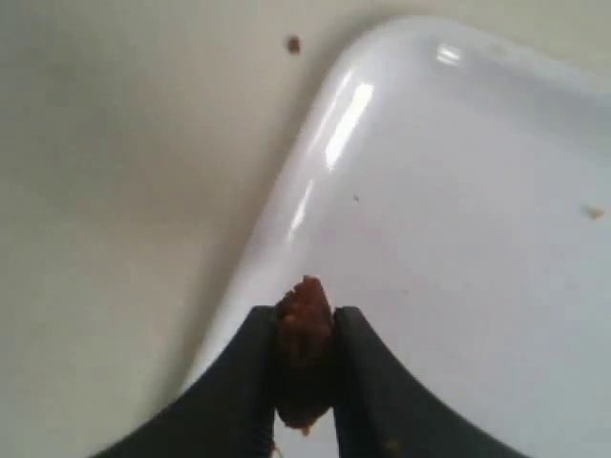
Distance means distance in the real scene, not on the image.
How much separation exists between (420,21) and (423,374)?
0.12 m

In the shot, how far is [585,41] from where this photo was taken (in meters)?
0.14

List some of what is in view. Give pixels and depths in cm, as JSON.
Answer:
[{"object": "small brown crumb", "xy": [294, 43], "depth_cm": 18.4}, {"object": "tray", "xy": [458, 192], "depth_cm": 15.3}]

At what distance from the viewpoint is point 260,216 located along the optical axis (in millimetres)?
188

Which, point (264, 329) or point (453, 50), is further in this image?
point (453, 50)

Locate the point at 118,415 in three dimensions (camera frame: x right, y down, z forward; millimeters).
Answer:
(-86, 96, 221)

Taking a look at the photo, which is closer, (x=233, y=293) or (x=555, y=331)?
(x=555, y=331)

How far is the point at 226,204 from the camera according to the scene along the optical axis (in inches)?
7.77

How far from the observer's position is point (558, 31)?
143 millimetres

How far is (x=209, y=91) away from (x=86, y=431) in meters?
0.18

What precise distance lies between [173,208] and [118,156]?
0.04 m

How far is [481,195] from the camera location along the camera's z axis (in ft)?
0.49

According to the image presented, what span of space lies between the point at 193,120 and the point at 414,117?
0.10m

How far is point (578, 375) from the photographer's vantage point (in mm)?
136

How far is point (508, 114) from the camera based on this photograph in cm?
14.6

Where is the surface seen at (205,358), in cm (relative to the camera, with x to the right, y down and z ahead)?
(-4.1, 6.2, 19.7)

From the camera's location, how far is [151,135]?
0.714 feet
